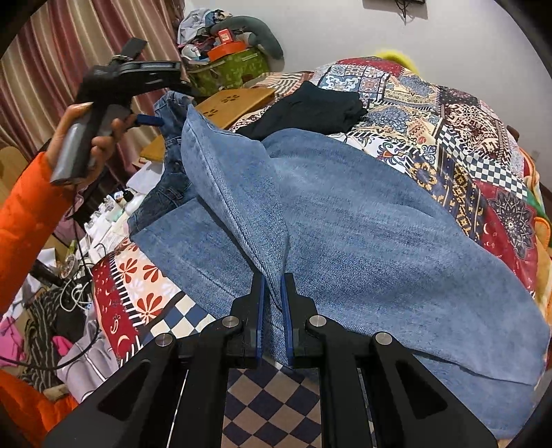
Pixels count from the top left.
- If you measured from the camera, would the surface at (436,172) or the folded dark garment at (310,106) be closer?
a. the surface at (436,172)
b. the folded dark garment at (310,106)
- a.
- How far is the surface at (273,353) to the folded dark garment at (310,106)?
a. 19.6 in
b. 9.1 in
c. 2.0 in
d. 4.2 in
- a.
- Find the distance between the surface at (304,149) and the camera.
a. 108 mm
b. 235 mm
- b.
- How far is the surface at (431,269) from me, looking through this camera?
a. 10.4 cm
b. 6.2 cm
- a.
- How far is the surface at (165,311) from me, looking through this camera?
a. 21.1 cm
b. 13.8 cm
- b.
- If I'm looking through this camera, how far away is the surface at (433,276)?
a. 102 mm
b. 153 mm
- a.
